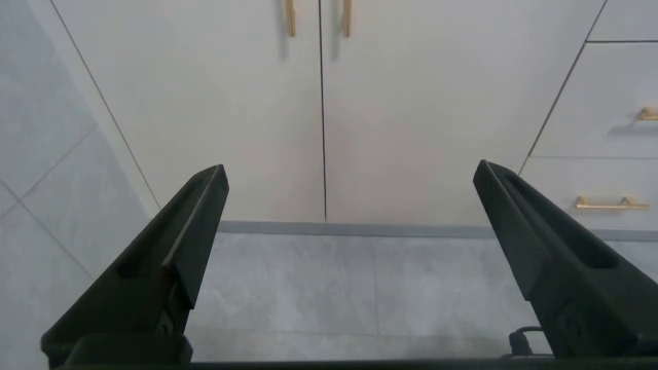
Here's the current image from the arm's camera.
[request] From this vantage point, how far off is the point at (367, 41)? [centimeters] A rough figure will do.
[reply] 53 centimeters
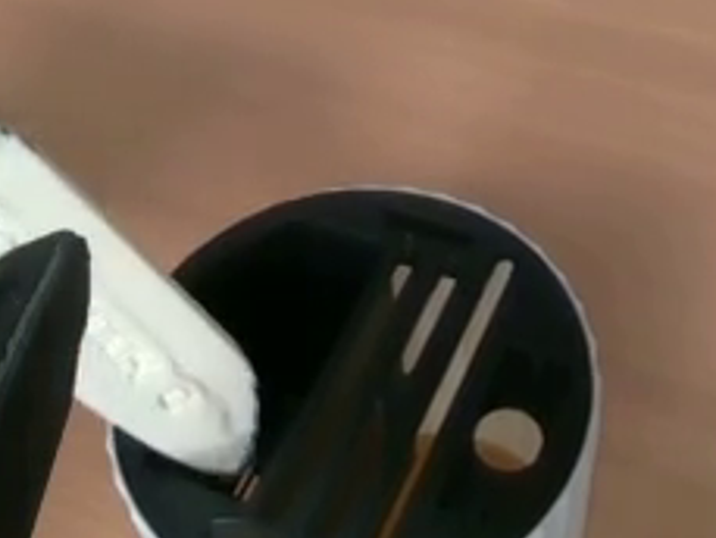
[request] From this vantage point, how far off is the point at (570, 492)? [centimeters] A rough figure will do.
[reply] 30 centimeters
